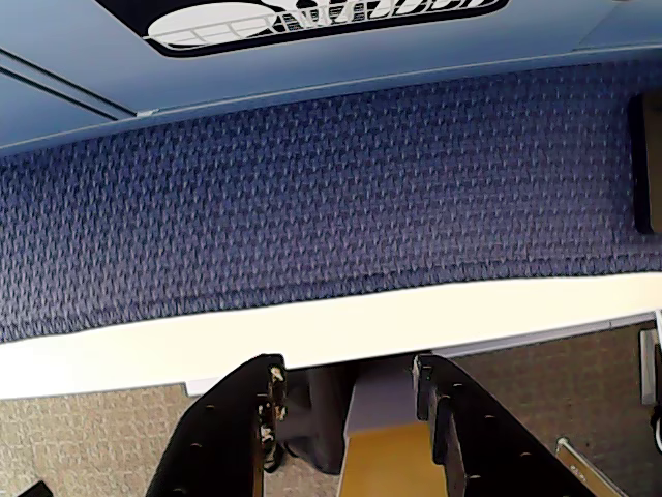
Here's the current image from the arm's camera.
Estimate depth: point x=244, y=142. Use centimetres.
Answer: 40.0
What's the 3D distance point x=244, y=142 to point x=158, y=139, in centimetres?
Answer: 5.2
Between point x=390, y=118 and point x=456, y=116, what's the distance, in centimetres?
Answer: 3.9
How far back from the lens is point x=459, y=218, in centimetres?
Answer: 40.2
Point x=459, y=218 to point x=337, y=152, how far, in centimetres?
Answer: 8.2
How far is point x=456, y=116 from where the picture was taken, in centimetres?
Answer: 39.4
Depth of point x=337, y=152 from the viewer, in centimetres?
Answer: 39.9
